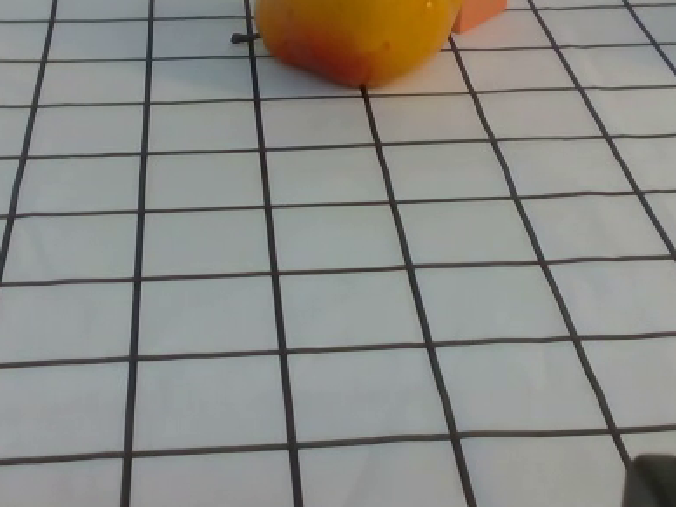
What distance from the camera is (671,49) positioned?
0.527 meters

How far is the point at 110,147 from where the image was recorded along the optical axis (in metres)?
0.445

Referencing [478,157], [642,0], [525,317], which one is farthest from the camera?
[642,0]

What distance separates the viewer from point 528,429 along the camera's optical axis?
333 millimetres

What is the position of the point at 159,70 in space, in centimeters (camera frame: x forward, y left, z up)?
(49.6, 8.4, 8.6)

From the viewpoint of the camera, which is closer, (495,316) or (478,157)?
(495,316)

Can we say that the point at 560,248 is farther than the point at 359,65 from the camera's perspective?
No

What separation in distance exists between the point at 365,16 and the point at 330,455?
8.19 inches

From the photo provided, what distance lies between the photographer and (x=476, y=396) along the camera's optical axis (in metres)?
0.343

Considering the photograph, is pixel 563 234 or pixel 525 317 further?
pixel 563 234

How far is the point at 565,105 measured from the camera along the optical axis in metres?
0.484

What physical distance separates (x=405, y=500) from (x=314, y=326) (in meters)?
0.078

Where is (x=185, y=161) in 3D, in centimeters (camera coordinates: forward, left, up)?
(43.9, 6.3, 3.9)

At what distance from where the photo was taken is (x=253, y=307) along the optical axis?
14.62 inches

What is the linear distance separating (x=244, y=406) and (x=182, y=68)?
0.217 m

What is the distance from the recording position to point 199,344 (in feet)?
1.170

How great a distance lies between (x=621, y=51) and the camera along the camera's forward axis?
1.718 feet

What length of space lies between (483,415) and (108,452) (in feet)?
0.384

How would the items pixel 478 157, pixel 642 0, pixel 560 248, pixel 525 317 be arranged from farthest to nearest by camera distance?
1. pixel 642 0
2. pixel 478 157
3. pixel 560 248
4. pixel 525 317

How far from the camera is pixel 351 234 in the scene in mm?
405

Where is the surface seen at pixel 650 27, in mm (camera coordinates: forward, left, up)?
(544, -157, 114)

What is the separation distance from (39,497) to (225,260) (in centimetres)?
11.8

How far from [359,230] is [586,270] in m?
0.085
